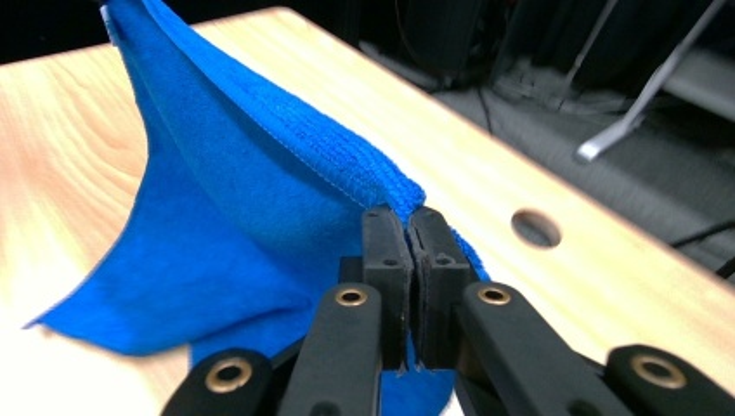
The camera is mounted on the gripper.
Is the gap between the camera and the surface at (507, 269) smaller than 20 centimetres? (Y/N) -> N
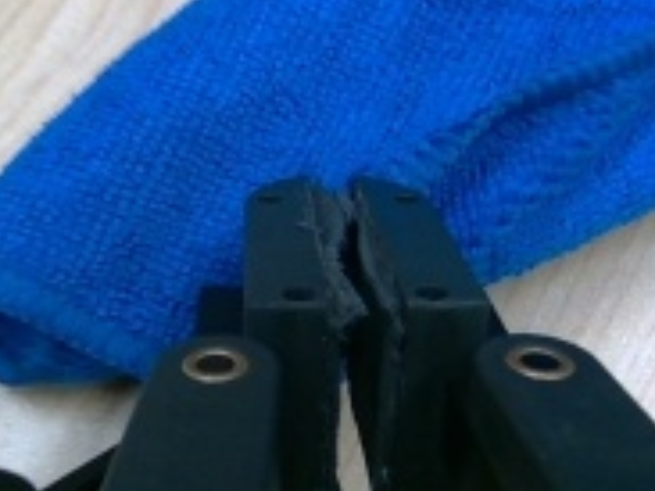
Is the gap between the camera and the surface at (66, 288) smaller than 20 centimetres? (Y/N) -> Y
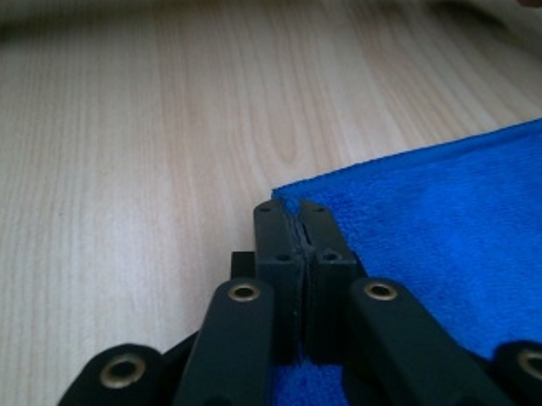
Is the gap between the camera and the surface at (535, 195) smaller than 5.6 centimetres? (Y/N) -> N
